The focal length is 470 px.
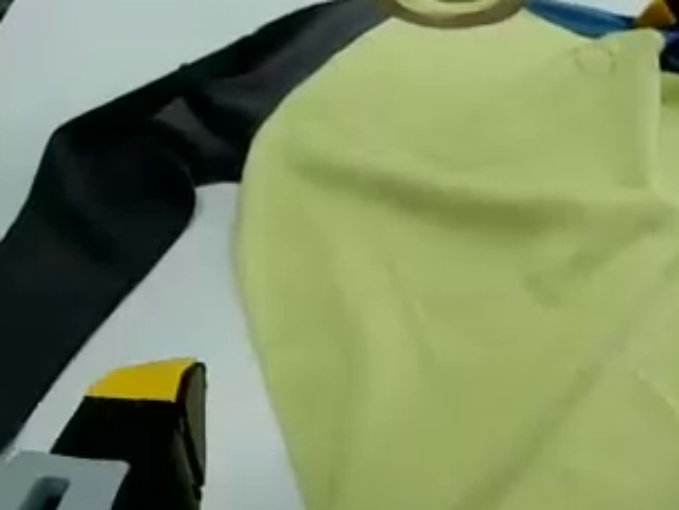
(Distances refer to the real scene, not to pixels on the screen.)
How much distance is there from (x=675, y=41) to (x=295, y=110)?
30.0 centimetres

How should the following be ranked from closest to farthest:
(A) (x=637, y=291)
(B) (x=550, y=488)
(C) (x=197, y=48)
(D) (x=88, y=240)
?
(B) (x=550, y=488) < (A) (x=637, y=291) < (D) (x=88, y=240) < (C) (x=197, y=48)

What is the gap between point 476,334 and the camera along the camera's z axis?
198 mm

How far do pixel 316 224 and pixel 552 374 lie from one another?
13.0 centimetres

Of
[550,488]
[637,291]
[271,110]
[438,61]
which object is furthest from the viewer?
[438,61]

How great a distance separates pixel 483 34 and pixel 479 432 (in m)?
0.283

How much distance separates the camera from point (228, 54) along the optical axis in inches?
11.08

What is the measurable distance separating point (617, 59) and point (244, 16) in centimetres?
29.7

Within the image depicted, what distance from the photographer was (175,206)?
24.3 cm

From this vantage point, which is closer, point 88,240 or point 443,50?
point 88,240

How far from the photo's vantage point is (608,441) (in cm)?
16.4

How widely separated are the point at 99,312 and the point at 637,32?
0.386 metres

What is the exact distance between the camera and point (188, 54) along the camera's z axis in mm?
328

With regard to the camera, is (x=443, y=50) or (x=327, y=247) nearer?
(x=327, y=247)

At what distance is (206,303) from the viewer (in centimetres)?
21.8

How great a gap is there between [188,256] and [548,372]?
0.176 metres

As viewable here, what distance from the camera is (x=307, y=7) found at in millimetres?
328

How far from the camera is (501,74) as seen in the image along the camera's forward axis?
0.289 m

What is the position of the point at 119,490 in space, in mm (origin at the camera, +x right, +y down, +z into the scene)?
(-39, 42, 68)

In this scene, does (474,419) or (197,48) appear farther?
(197,48)

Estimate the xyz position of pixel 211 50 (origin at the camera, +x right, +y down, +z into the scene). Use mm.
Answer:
(-104, -149, 330)

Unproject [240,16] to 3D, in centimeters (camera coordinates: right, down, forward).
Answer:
(-9.1, -19.2, 35.7)

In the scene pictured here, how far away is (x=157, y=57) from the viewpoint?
0.331 m
